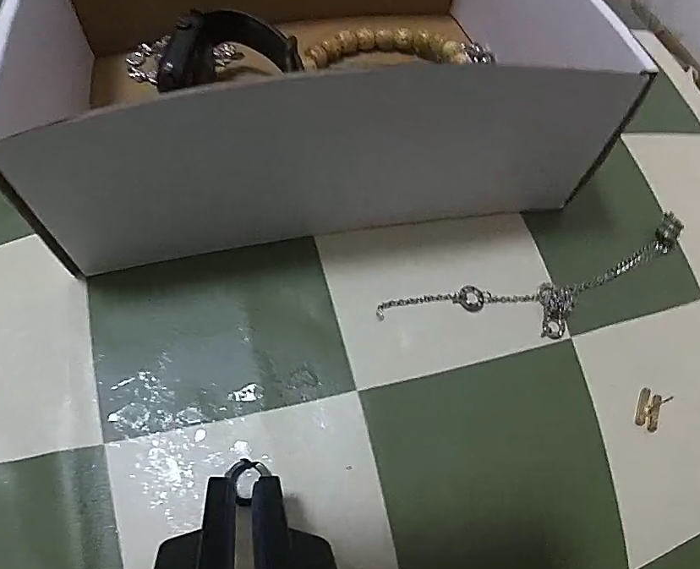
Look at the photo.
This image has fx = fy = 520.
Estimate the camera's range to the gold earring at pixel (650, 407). about 15.6 cm
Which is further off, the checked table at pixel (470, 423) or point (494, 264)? point (494, 264)
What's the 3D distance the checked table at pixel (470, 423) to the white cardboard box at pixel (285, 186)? about 8.7 cm
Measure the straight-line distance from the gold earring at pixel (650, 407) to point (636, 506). about 3.3 cm
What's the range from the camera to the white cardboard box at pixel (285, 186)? about 14.1 cm
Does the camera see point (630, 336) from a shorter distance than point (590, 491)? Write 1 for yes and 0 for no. 0
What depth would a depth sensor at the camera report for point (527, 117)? about 13.4 cm
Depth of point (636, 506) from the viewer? about 14.3 cm
